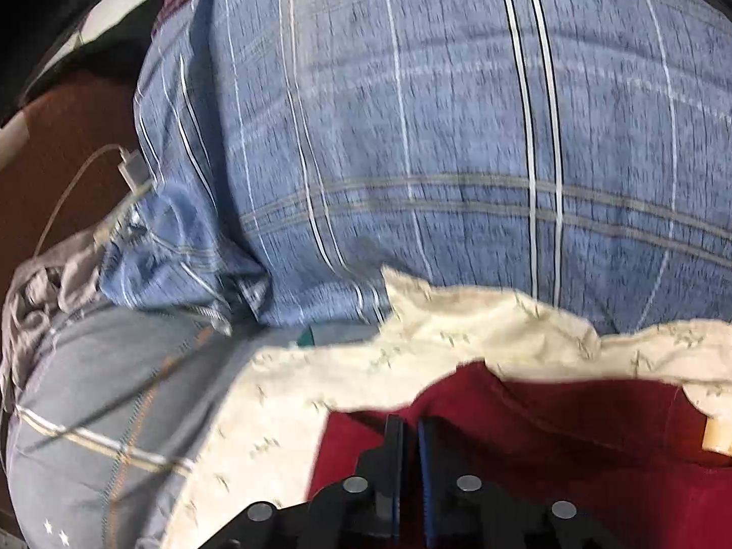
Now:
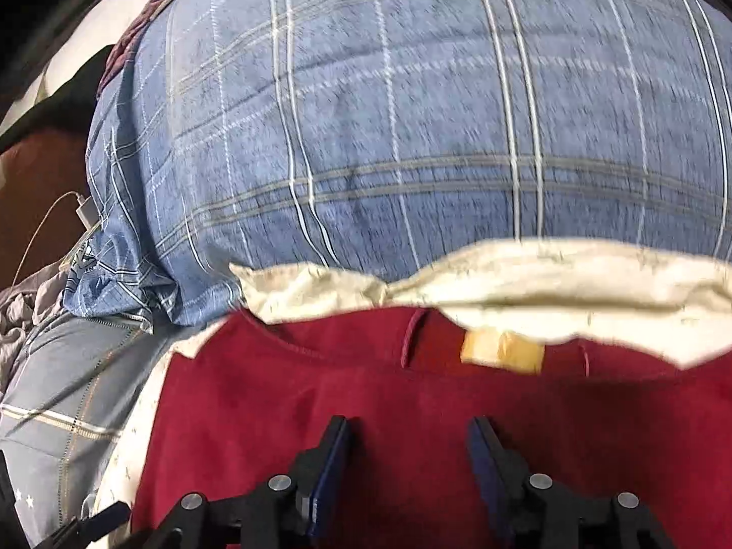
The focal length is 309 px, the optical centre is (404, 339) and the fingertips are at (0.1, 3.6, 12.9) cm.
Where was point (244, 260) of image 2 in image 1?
[421, 270]
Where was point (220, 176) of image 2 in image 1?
[386, 140]
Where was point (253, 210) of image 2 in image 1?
[450, 203]
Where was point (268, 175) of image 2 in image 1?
[491, 161]
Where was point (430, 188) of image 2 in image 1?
[695, 253]
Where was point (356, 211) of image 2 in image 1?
[615, 252]
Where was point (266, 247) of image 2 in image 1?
[455, 258]
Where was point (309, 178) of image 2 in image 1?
[557, 187]
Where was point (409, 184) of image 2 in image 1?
[677, 241]
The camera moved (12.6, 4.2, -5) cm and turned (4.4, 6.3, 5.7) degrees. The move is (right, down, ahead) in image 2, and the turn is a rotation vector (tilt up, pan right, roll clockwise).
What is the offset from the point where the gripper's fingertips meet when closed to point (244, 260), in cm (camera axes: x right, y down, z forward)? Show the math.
Same point in image 1: (421, 270)
Lens distortion: too large to triangulate
Depth ≈ 24.7 cm
Right of the camera ≈ -14.5 cm
Down from the camera ≈ -7.2 cm
Offset = (right, down, depth) - fingertips = (-14.5, -7.2, 24.7) - (0.1, 3.6, 12.9) = (-14.6, -10.8, 11.8) cm
Between the fingers? no
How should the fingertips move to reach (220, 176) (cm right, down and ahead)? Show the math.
Same point in image 1: (386, 140)
Lens distortion: too large to triangulate
Depth ≈ 21.2 cm
Right of the camera ≈ -16.5 cm
Down from the camera ≈ -14.6 cm
Offset = (right, down, depth) - fingertips = (-16.5, -14.6, 21.2) - (0.1, 3.6, 12.9) = (-16.6, -18.2, 8.3) cm
Between the fingers? no
